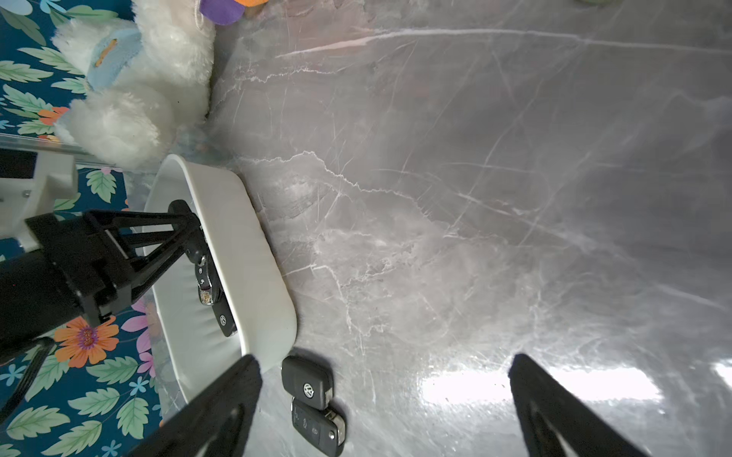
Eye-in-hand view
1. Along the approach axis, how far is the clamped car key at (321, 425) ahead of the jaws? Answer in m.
0.069 m
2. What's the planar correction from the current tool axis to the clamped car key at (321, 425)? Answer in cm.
4.9 cm to the left and 17.1 cm down
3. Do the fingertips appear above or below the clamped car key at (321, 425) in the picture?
above
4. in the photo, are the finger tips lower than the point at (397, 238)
yes
